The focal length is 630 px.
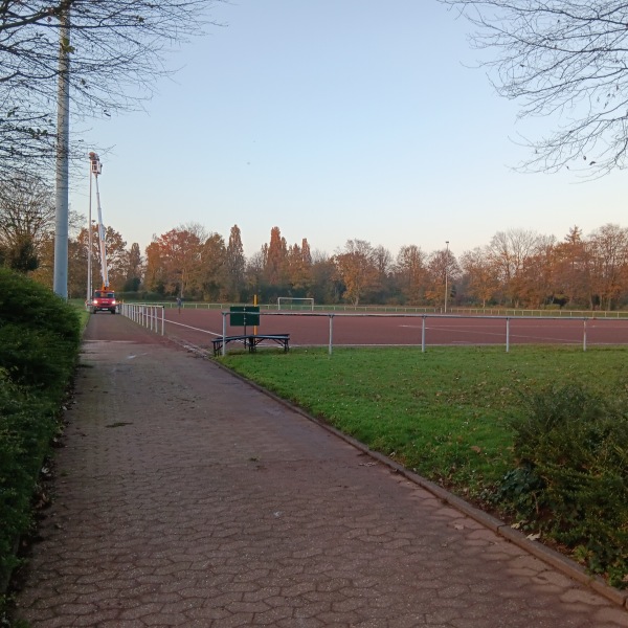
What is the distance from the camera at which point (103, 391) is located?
34.1 ft

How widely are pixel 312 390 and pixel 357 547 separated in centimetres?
608

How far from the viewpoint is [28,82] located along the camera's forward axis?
647 centimetres

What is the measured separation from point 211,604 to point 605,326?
48761mm

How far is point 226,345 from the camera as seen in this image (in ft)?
60.7

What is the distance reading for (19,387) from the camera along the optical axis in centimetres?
562

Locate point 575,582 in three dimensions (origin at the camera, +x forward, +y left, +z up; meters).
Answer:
(3.55, -1.48, -1.52)

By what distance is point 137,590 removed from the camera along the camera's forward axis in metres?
3.41

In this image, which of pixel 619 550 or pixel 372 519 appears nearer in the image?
pixel 619 550

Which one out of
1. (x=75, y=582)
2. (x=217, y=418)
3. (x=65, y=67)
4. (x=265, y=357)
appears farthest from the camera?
(x=265, y=357)

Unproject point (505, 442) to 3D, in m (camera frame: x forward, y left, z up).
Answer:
(6.29, -1.92, -1.29)

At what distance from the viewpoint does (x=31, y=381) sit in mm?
6379

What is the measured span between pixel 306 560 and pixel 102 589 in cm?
118

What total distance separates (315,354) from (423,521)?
39.1 feet

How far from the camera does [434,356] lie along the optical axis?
52.5 ft

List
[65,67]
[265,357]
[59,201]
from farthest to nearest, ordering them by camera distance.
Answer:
[265,357]
[59,201]
[65,67]

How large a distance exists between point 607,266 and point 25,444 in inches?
3352

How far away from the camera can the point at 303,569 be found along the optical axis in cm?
368

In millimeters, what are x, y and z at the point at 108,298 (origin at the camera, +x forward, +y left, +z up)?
(55656, 18257, 1347)

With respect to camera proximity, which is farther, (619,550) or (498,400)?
(498,400)

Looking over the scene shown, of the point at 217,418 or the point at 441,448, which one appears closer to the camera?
the point at 441,448

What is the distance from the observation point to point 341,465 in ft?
19.9

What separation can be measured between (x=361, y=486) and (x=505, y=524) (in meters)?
1.37
